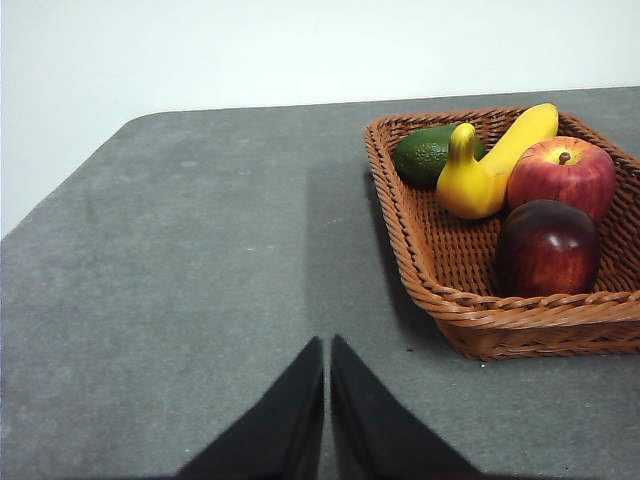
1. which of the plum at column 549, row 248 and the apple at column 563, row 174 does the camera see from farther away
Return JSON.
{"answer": "apple"}
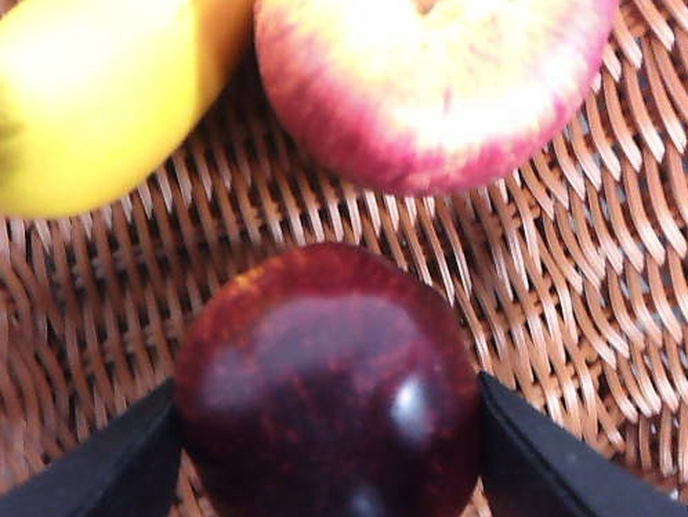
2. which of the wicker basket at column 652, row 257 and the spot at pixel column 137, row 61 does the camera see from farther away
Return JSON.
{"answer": "wicker basket at column 652, row 257"}
